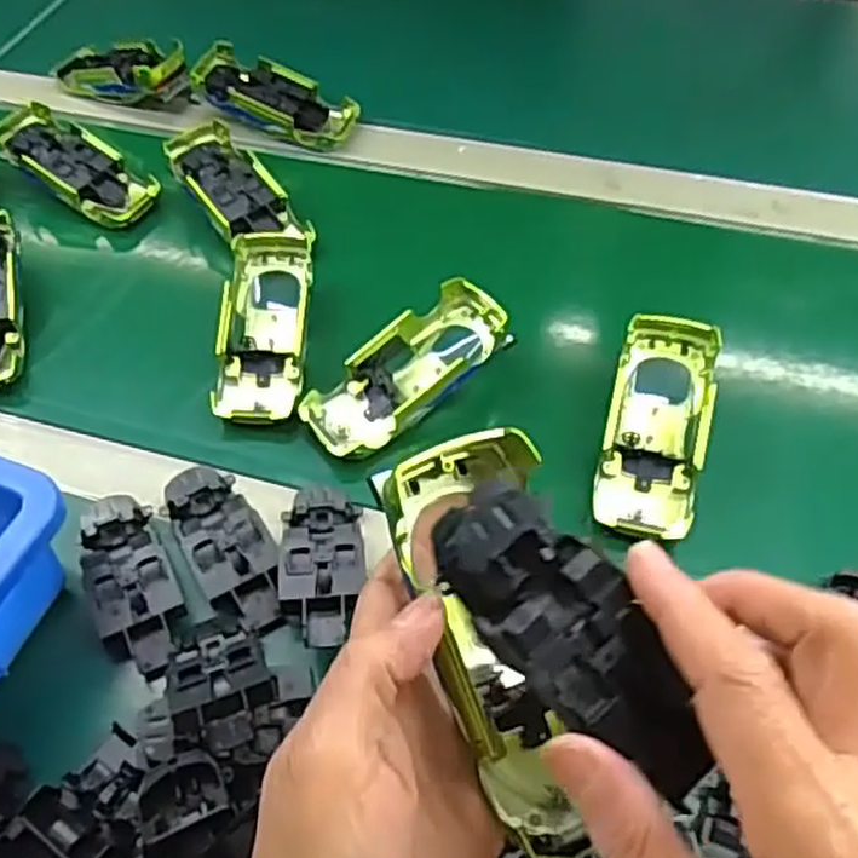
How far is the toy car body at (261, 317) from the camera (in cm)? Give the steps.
Edges: (271, 234), (253, 424)
Physical size ≈ 12.3 cm
Size in the image = √((271 − 253)² + (424 − 234)²) = 191 px
Focal length ≈ 870 px
Distance = focal length × physical size ÷ size in the image = 870 × 12.3 ÷ 191 = 56.0 cm
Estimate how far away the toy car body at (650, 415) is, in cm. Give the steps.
Edges: (679, 318), (635, 537)
Physical size ≈ 12.7 cm
Size in the image = √((679 − 635)² + (537 − 318)²) = 223 px
Distance = focal length × physical size ÷ size in the image = 870 × 12.7 ÷ 223 = 49.5 cm
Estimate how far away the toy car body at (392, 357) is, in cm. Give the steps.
Edges: (320, 444), (493, 298)
Physical size ≈ 13.8 cm
Size in the image = √((493 − 320)² + (444 − 298)²) = 226 px
Distance = focal length × physical size ÷ size in the image = 870 × 13.8 ÷ 226 = 53.1 cm
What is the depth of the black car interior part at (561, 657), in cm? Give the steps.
Edges: (450, 509), (711, 769)
Physical size ≈ 10.2 cm
Size in the image = √((711 − 450)² + (769 − 509)²) = 368 px
Distance = focal length × physical size ÷ size in the image = 870 × 10.2 ÷ 368 = 24.1 cm
